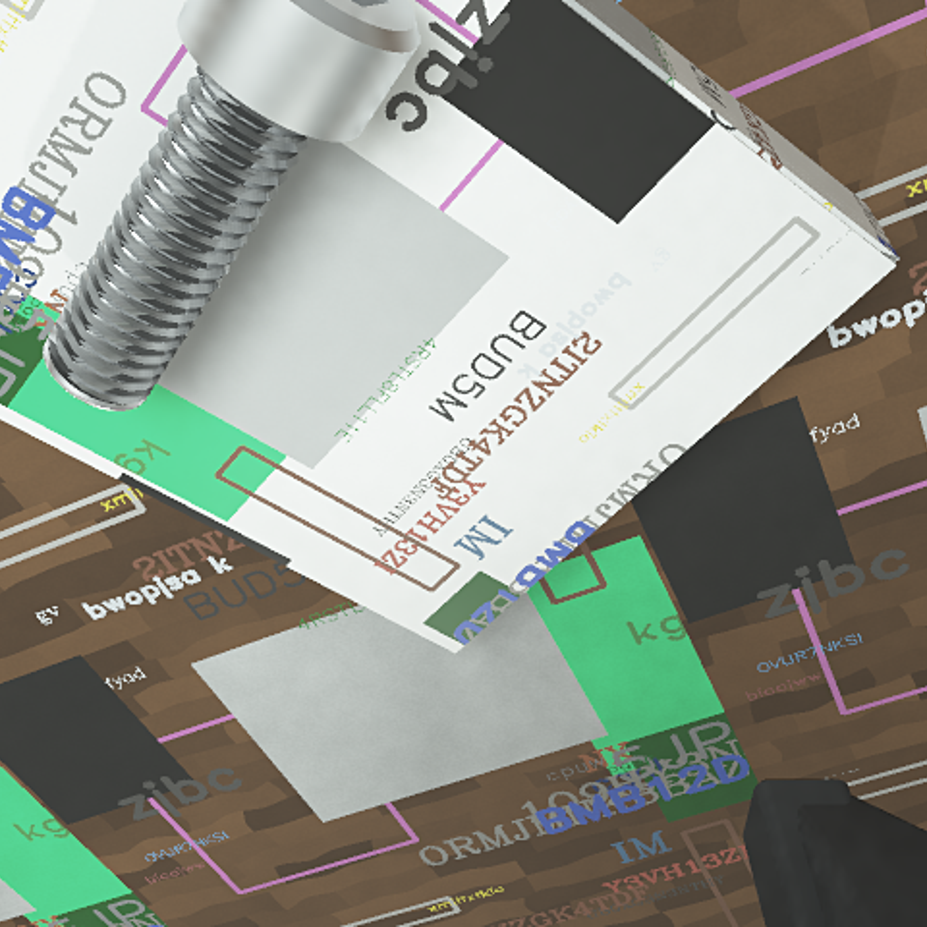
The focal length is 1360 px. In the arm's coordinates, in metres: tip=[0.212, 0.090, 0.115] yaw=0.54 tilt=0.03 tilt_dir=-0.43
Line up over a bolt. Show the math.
Bolt: at (219, 174)
Going straight down, the gripper lands at: (308, 140)
Error right in the image ~ -0.012 m
Error up in the image ~ 0.007 m (measured in the arm's xy plane; from this camera angle, the point appears below the landing spot)
Image right, in the arm's axes = (cos(yaw), sin(yaw)) = (cos(0.54), sin(0.54)) = (0.858, 0.514)
Image up, in the arm's axes = (-sin(yaw), cos(yaw)) = (-0.514, 0.858)
Move = error right * image right + error up * image up = -0.012 * (0.858, 0.514) + 0.007 * (-0.514, 0.858) = (-0.014, 0.000) m
Goal = tip + move = (0.212, 0.090) + (-0.014, 0.000) = (0.198, 0.090) m
Length of the move = sqrt((-0.014)**2 + 0.000**2) = 0.014 m
Lined up already (within 0.02 m)? 0.014 < 0.02, so yes
